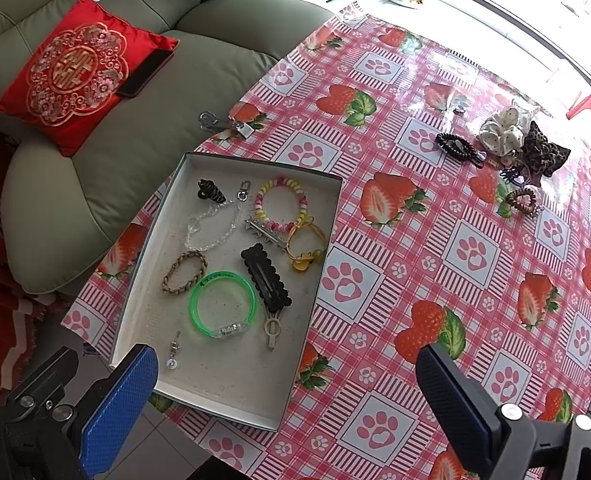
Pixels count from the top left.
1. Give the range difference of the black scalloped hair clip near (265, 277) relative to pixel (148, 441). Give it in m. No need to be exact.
About -0.41 meters.
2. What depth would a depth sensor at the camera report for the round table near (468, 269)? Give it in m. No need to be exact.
About 0.35 meters.
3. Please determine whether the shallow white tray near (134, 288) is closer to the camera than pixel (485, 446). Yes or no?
No.
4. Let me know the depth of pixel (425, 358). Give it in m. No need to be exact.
About 0.10 meters.
